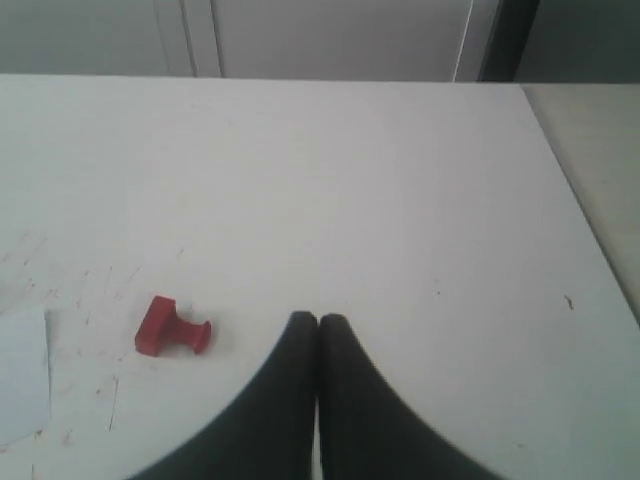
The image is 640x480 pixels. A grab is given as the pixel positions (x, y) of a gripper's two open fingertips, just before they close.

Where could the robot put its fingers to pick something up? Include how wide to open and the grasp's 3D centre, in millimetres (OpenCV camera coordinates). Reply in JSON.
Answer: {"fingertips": [[141, 375], [194, 295]], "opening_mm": 78, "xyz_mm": [-123, 93, 406]}

